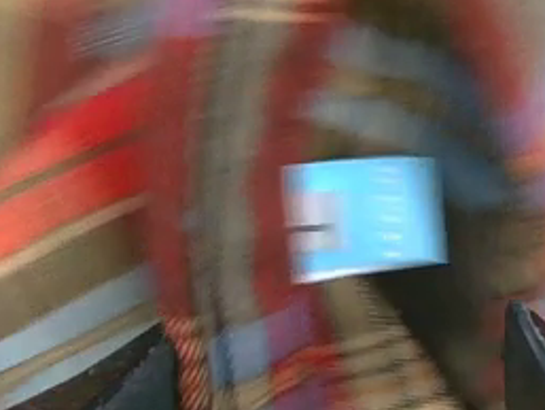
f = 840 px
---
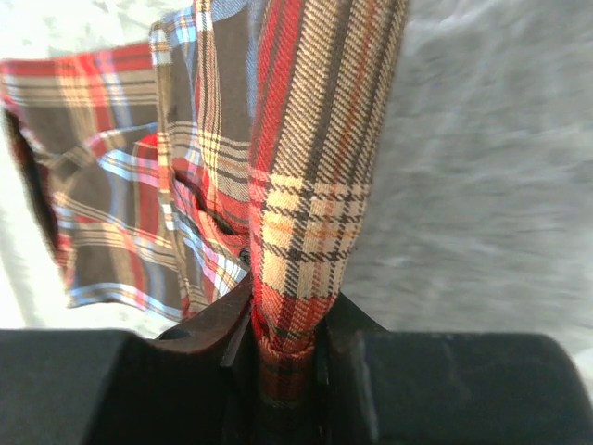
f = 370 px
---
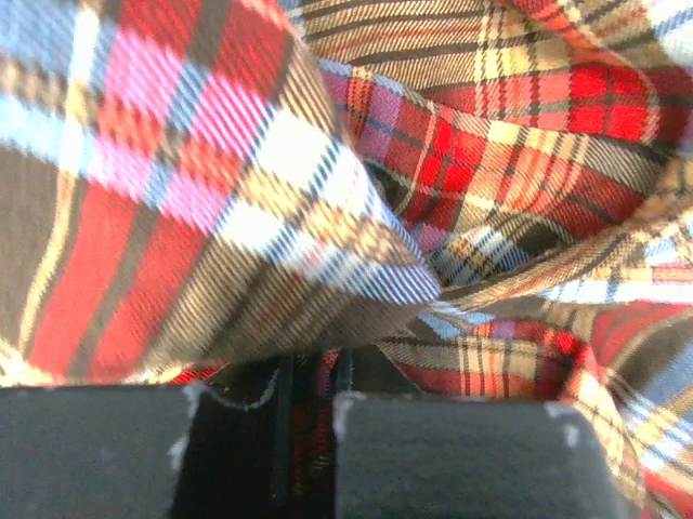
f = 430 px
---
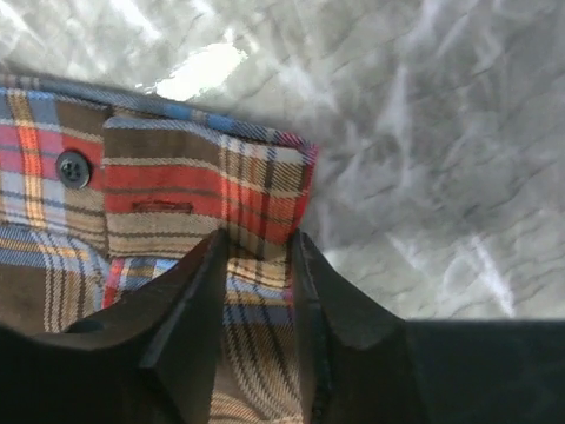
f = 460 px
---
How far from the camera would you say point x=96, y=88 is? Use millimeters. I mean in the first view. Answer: 151
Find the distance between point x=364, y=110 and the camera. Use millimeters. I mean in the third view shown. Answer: 109
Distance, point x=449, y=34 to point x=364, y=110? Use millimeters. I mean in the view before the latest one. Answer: 36
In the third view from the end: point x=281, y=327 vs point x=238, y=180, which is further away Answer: point x=238, y=180
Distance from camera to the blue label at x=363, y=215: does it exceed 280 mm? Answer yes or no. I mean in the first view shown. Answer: no
